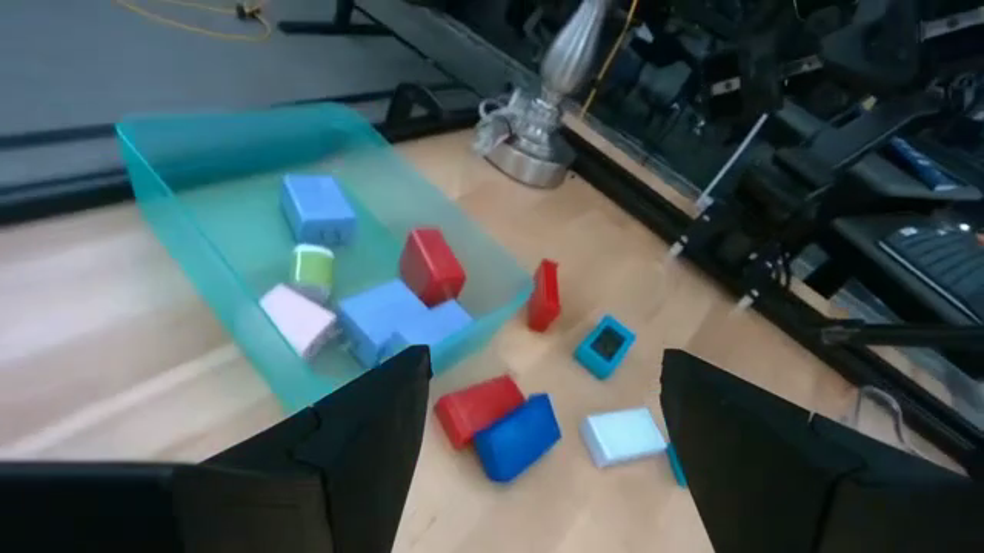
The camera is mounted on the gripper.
Query: Working up from the photo's lower edge, would the light blue block near 377,309 be met sooner than the light-blue cube near 319,212?
Result: yes
Query: Using top-left origin pixel coordinates, which of the light-blue cube near 319,212 or the light blue block near 377,309 has the maximum vertical coordinate?
Result: the light blue block
Query: Relative to the light-blue cube near 319,212, is a rightward gripper move in the camera view a move away from or toward it?
Result: away from
